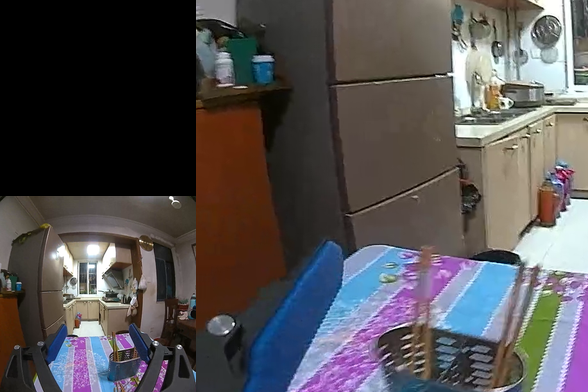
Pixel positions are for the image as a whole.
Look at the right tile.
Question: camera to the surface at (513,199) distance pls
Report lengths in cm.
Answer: 222.9

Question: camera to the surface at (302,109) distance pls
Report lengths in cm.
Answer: 111.3

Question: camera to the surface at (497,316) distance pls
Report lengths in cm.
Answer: 61.8

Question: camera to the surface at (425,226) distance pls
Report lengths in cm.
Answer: 134.8

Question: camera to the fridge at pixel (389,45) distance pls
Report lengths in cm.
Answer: 109.8

